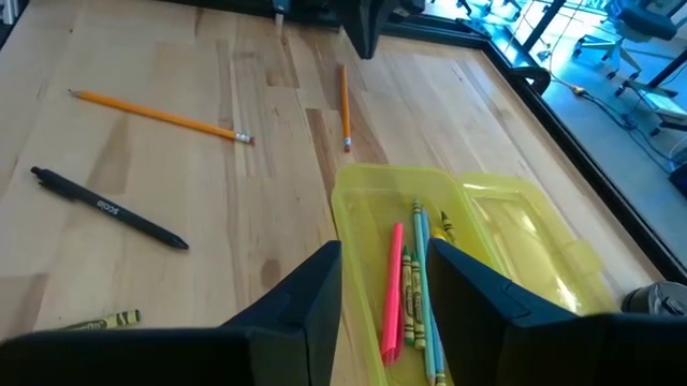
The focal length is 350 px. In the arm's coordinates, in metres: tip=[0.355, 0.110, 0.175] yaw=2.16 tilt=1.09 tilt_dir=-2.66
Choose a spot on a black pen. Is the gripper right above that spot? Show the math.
Black pen: pixel (54, 181)
Going straight down, the gripper lands: below the picture
Gap right in the picture ≈ -0.226 m
Gap up in the picture ≈ 0.135 m
Picture right, in the arm's axes = (cos(yaw), sin(yaw)) = (cos(2.16), sin(2.16)) = (-0.556, 0.831)
Picture up, in the arm's axes = (-sin(yaw), cos(yaw)) = (-0.831, -0.556)
Move = gap right × picture right + gap up × picture up = -0.226 × (-0.556, 0.831) + 0.135 × (-0.831, -0.556) = (0.013, -0.263) m
New position = tip + move = (0.355, 0.110) + (0.013, -0.263) = (0.368, -0.153) m
Distance to move = √(0.013² + (-0.263)²) = 0.263 m
Lined up (within 0.02 m)? 0.263 ≥ 0.02, so no
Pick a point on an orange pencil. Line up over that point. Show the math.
Orange pencil: pixel (87, 95)
Going straight down, the gripper lands: below the picture
Gap right in the picture ≈ -0.253 m
Gap up in the picture ≈ 0.250 m
Picture right, in the arm's axes = (cos(yaw), sin(yaw)) = (cos(2.16), sin(2.16)) = (-0.556, 0.831)
Picture up, in the arm's axes = (-sin(yaw), cos(yaw)) = (-0.831, -0.556)
Move = gap right × picture right + gap up × picture up = -0.253 × (-0.556, 0.831) + 0.250 × (-0.831, -0.556) = (-0.067, -0.349) m
New position = tip + move = (0.355, 0.110) + (-0.067, -0.349) = (0.288, -0.239) m
Distance to move = √((-0.067)² + (-0.349)²) = 0.355 m
Lined up before moving (within 0.02 m)? 0.355 ≥ 0.02, so no
